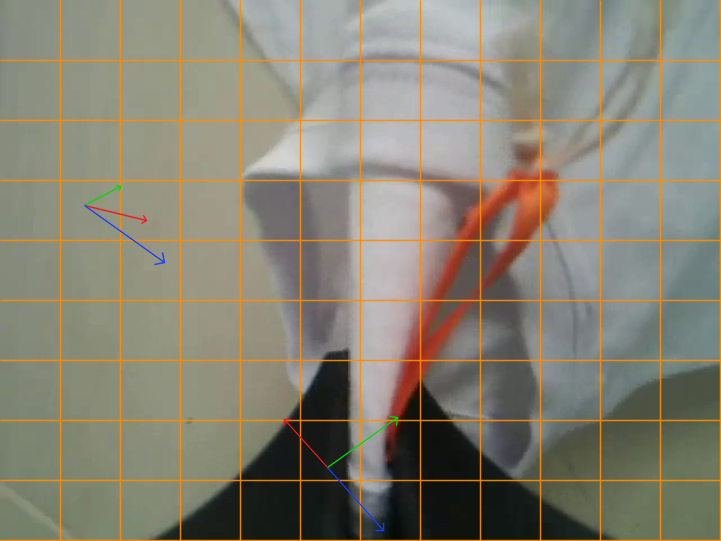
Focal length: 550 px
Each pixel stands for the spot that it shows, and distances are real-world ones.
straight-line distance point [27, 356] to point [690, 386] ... 44.1 centimeters
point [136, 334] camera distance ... 38.3 centimeters
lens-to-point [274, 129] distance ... 31.6 centimeters
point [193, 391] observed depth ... 37.3 centimeters
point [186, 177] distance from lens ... 34.5 centimeters
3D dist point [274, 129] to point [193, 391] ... 18.5 centimeters
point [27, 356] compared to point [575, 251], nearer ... point [575, 251]
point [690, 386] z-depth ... 25.9 centimeters
